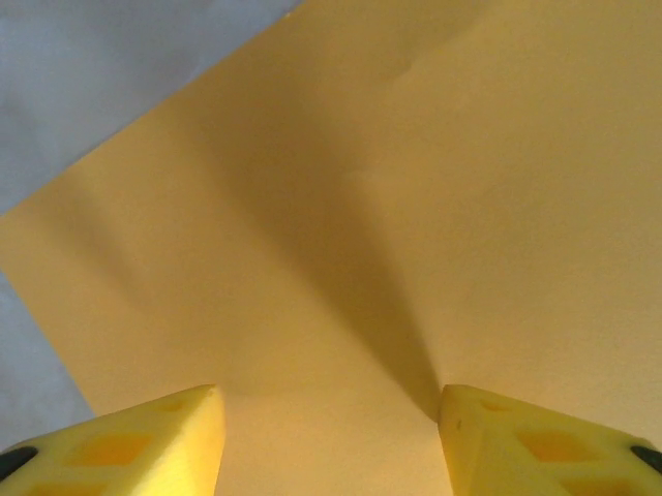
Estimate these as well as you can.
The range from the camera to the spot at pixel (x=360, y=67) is 0.083 m.
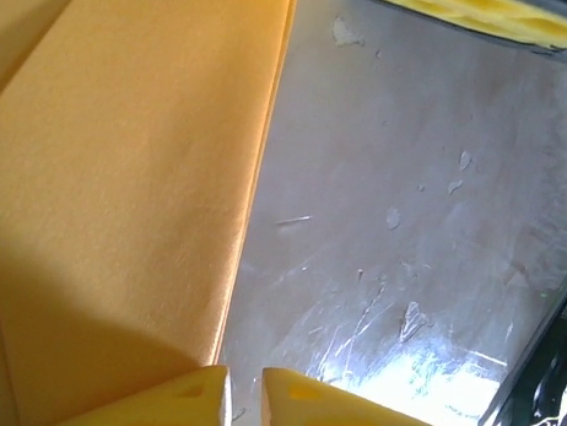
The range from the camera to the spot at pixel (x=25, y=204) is 0.061 m.
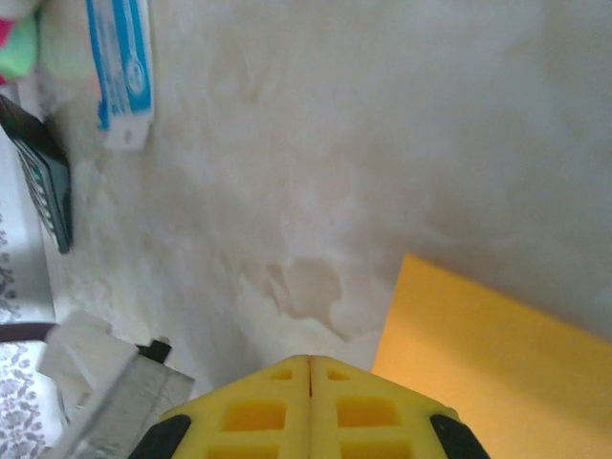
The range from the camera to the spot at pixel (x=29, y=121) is 0.364 m.
